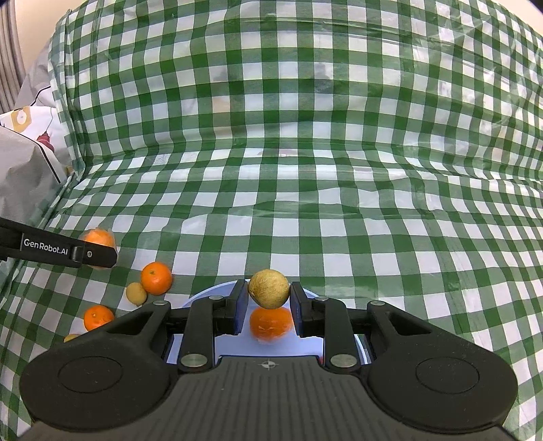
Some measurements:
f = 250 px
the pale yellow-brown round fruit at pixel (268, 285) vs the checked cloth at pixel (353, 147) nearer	the pale yellow-brown round fruit
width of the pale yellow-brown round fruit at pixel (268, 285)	2.3cm
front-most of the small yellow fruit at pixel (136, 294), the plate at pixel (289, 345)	the plate
